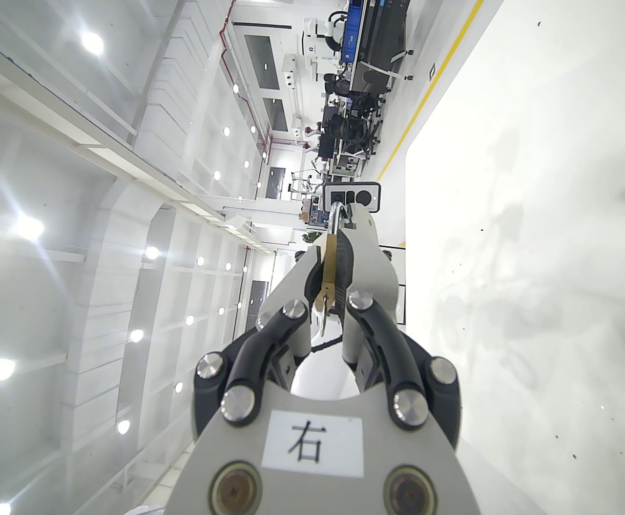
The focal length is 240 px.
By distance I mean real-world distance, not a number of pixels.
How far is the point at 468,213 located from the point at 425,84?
2.63m

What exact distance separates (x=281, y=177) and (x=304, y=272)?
20.408 ft

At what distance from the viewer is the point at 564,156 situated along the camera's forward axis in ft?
0.67

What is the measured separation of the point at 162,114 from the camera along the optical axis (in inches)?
124.00

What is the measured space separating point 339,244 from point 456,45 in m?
2.46

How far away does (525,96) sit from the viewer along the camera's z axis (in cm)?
25.2

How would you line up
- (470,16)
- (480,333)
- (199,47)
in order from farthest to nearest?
(199,47) > (470,16) > (480,333)

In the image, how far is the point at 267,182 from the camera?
19.845ft

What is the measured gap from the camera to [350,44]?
2.45 meters

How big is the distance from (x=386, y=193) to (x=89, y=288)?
13.097ft

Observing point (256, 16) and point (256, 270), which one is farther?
point (256, 270)

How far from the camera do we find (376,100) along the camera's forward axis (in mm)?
3997

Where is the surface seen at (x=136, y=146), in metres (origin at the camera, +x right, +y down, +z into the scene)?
(-2.437, -1.345, 3.018)

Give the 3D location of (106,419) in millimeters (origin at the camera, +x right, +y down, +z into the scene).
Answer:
(-2879, 2384, 2847)

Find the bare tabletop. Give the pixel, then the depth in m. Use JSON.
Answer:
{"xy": [537, 195], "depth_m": 0.236}

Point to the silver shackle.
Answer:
[337, 215]

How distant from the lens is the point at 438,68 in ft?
6.61

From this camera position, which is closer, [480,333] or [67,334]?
[480,333]

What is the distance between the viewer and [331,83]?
3768 mm
